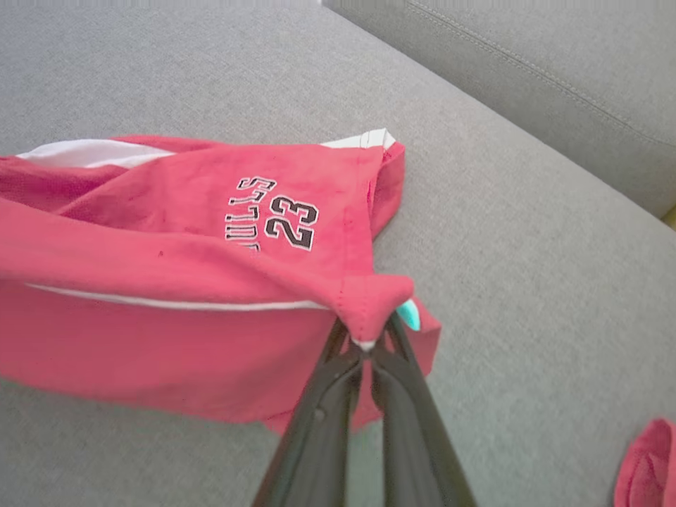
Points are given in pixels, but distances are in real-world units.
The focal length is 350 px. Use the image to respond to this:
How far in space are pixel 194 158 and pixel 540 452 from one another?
0.948 ft

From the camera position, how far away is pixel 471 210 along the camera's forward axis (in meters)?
0.26

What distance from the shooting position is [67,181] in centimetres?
23.8

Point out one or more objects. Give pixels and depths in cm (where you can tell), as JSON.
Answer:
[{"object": "garment", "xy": [122, 282]}, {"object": "grey back cushion", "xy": [580, 78], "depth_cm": 38.8}]

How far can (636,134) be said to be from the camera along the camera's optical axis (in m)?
0.37

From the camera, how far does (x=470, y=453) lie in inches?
7.42

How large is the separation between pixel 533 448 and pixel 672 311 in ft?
0.51

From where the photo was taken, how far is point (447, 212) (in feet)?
0.85

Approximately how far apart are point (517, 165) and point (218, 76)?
26.9 cm

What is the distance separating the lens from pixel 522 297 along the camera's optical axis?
0.23 metres

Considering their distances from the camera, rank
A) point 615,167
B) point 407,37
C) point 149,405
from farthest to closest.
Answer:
point 407,37 → point 615,167 → point 149,405

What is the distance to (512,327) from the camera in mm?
219

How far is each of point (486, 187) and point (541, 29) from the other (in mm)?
276

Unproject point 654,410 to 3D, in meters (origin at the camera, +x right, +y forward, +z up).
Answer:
(0.204, 0.197, -0.100)

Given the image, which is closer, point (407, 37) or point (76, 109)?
point (76, 109)

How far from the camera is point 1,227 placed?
0.544 feet

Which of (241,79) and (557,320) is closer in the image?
(557,320)

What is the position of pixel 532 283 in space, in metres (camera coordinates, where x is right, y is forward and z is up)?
(0.137, 0.234, -0.021)
